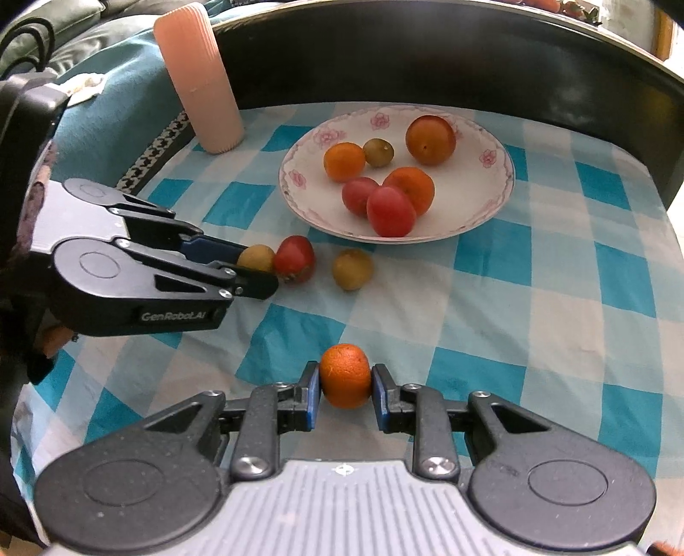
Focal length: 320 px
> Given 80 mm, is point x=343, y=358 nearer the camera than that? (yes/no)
no
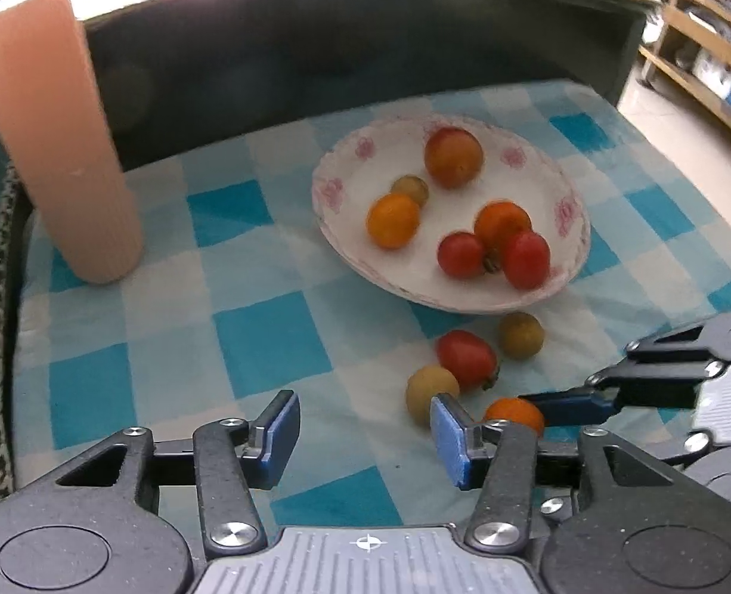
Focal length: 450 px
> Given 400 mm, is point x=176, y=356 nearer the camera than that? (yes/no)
yes
